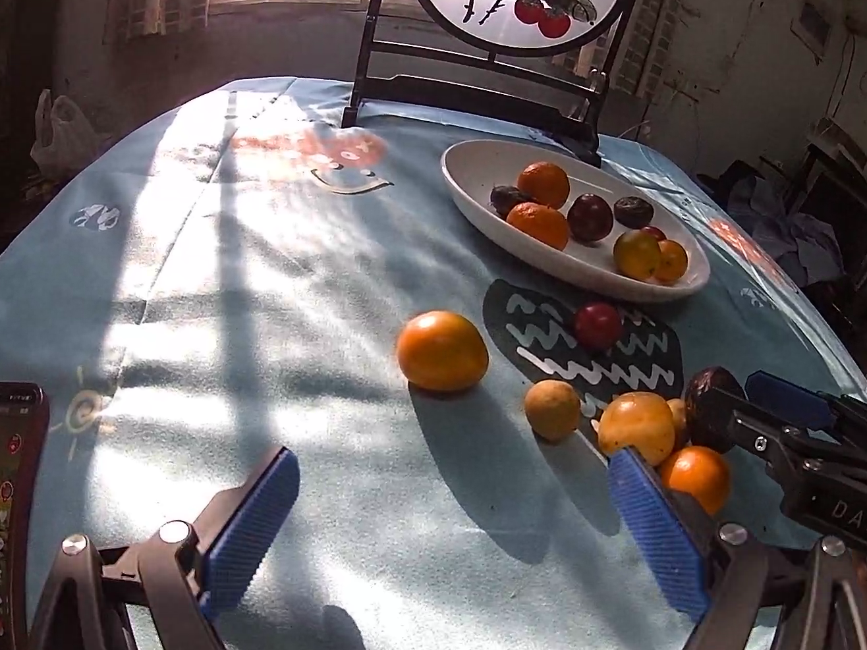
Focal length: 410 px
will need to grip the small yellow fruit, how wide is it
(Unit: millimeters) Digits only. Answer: 26
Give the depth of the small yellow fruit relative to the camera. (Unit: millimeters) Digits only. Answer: 174
